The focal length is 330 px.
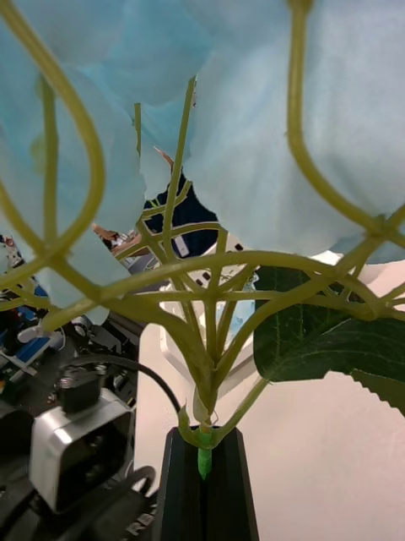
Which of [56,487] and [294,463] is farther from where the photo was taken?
[294,463]

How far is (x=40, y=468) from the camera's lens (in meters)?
0.15

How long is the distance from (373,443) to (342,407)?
2.25 inches

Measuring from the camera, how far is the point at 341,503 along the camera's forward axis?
0.34 metres

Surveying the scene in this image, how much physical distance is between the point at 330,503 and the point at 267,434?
124 millimetres

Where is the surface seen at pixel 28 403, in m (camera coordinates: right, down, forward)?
(-1.923, 1.494, 3.722)

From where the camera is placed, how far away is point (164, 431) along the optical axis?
62.2 cm

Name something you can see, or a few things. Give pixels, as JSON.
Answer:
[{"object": "big green leaf", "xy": [330, 338]}]

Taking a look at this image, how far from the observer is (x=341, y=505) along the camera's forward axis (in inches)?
13.39

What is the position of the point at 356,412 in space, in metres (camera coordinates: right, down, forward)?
(0.190, 0.169, 0.395)

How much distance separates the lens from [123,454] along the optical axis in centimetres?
18.1

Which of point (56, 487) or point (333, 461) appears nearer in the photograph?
point (56, 487)

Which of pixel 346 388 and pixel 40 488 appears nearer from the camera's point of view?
pixel 40 488

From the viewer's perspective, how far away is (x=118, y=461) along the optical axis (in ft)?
0.58

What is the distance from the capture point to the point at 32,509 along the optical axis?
0.18 metres

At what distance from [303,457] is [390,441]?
10.4 centimetres

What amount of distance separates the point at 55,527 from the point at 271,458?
33.2cm

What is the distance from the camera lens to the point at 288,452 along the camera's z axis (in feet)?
1.38
